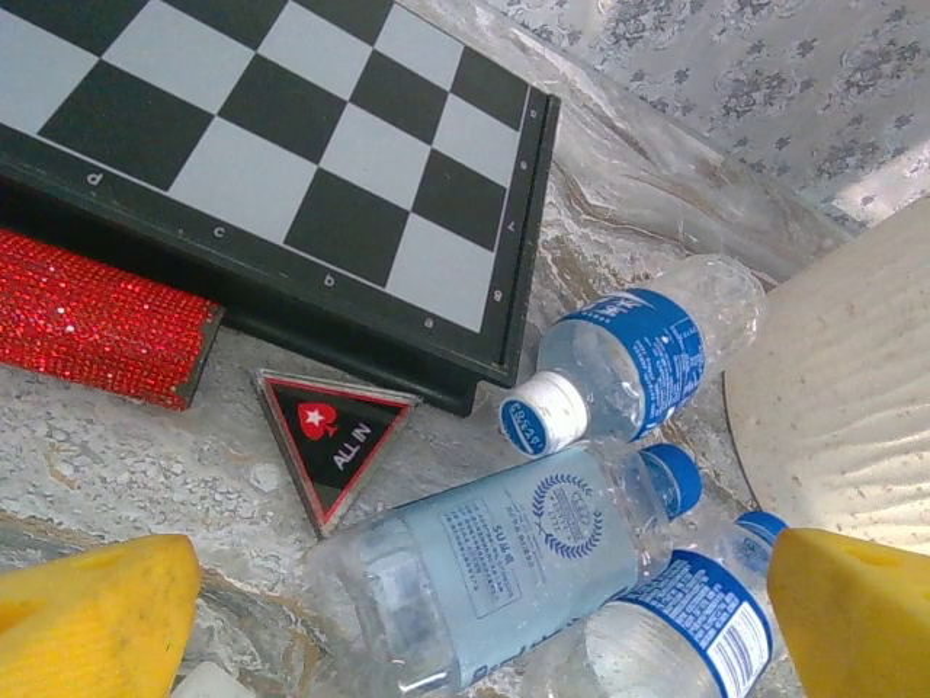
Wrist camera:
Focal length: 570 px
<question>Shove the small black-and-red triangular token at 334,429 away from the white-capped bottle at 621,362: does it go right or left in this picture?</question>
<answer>left</answer>
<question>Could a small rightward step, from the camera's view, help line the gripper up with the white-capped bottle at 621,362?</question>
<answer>yes</answer>
